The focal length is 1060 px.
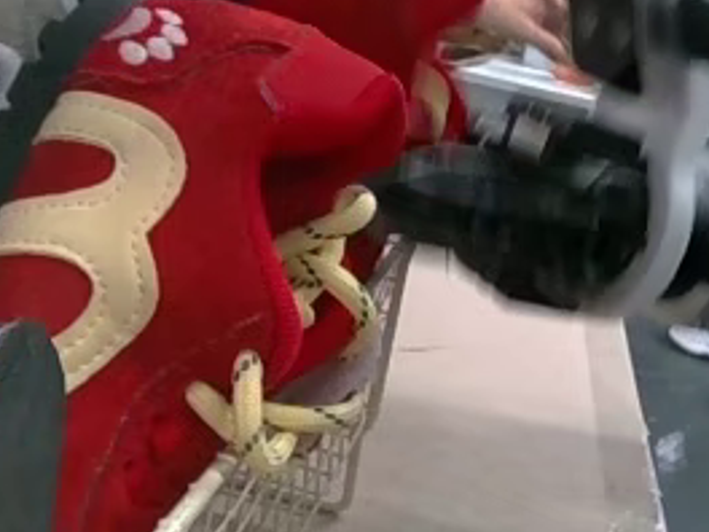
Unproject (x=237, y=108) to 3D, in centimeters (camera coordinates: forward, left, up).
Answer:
(19.6, 2.2, 2.9)

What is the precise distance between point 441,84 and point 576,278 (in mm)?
74

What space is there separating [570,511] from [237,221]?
245 millimetres

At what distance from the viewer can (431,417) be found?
444 mm

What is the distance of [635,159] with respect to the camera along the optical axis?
31.4 cm

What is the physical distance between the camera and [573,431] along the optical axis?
453 mm

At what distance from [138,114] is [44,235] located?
30 mm

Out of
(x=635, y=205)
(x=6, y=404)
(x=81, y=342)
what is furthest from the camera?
(x=635, y=205)

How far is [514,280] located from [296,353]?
15.7 cm

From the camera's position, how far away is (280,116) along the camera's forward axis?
7.75 inches

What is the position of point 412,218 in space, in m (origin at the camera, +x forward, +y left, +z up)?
(0.326, -0.018, 0.014)

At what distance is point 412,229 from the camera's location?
0.33 meters

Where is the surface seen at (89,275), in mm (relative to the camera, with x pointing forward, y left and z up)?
(184, 46, -2)

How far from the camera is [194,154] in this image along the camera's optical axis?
0.633ft

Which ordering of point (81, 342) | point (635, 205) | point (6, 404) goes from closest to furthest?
point (6, 404), point (81, 342), point (635, 205)

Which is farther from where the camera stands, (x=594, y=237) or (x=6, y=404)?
(x=594, y=237)

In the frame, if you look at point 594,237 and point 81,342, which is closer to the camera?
point 81,342

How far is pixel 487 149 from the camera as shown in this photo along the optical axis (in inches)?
13.04

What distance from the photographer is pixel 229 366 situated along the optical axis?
0.619ft

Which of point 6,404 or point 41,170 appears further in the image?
point 41,170

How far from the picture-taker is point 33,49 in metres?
0.24

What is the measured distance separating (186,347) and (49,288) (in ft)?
0.09

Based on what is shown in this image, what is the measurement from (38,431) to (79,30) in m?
0.14
